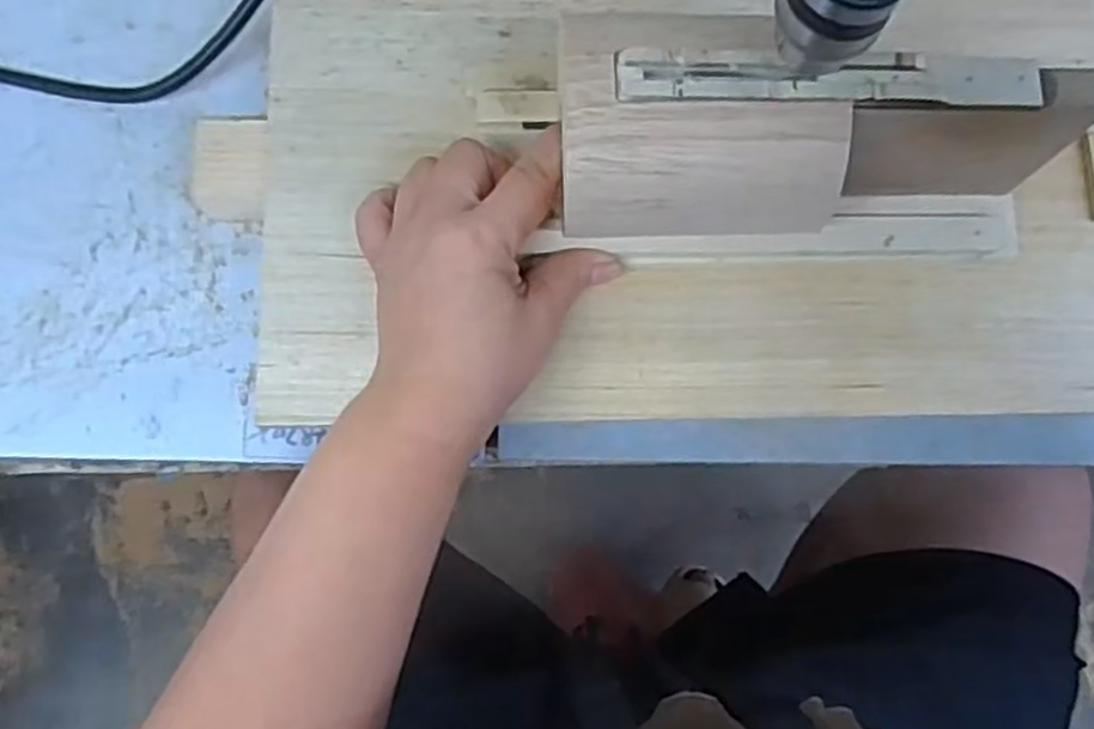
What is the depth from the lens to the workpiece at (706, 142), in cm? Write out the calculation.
Opposite edges: (559, 119), (853, 119)
Real size across the view: about 10.4 cm
Size in the image = 853 - 559 = 294 px
Focal length: about 860 px
Depth = focal length * real size / size in the image = 860 * 10.4 / 294 = 30.4 cm
